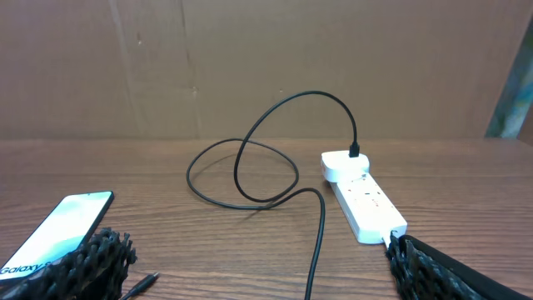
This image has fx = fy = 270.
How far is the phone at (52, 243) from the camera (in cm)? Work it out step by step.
Physical size ≈ 15.0 cm
Opposite edges: (23, 277), (100, 191)
Apparent size = √((100 − 23)² + (277 − 191)²) = 115 px
Distance = focal length × physical size ÷ apparent size = 270 × 15.0 ÷ 115 = 35.2 cm
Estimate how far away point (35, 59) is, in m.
0.584
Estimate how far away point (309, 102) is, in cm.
59.6
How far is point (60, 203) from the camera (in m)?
0.408
